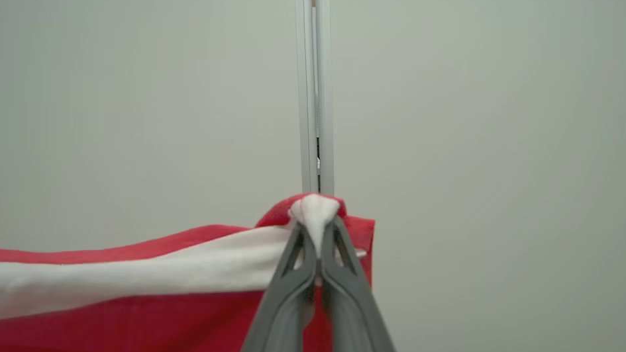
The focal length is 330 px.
The camera is separated from the spot at pixel (472, 341) by 70 cm.
A straight line from the spot at pixel (515, 286) to the spot at pixel (64, 225) would be 116 cm long.
The real-world distance between the spot at pixel (472, 341) and the spot at pixel (491, 77) is approximately 59 cm.
Out of the spot at pixel (64, 225) and the spot at pixel (395, 57), closest to the camera is the spot at pixel (395, 57).
From the viewpoint of this photo, the spot at pixel (515, 286) is 69 cm away.
The image puts the spot at pixel (491, 77) at a depth of 72 cm.
The scene depth at the spot at pixel (136, 4) is 88 cm.
The distance between the lens and the spot at pixel (187, 142) is 84 cm.
